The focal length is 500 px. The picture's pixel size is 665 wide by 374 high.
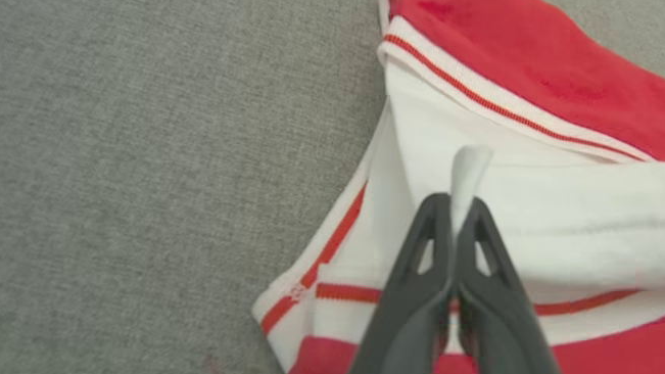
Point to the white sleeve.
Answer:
[633,222]

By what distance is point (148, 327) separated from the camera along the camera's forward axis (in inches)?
5.05

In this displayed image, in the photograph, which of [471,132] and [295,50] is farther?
[295,50]

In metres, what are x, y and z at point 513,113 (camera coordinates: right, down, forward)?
(0.060, -0.025, 0.161)

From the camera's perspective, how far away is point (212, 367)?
0.127 m

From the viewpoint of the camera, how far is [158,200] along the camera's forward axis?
5.62 inches

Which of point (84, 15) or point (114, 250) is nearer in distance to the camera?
point (114, 250)

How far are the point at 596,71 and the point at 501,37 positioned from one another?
1.73 inches

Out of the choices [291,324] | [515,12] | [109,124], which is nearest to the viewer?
[291,324]

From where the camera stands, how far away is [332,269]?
0.417 ft

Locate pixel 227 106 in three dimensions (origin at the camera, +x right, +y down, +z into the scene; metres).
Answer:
(-0.031, -0.025, 0.162)

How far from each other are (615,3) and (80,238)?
279 millimetres

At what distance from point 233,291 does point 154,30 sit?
9.0 centimetres

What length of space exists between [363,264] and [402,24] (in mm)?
81

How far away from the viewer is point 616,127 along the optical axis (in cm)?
17.2

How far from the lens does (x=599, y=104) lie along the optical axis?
17.7 cm

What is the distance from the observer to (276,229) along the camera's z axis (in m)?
0.145

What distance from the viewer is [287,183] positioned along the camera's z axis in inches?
5.98
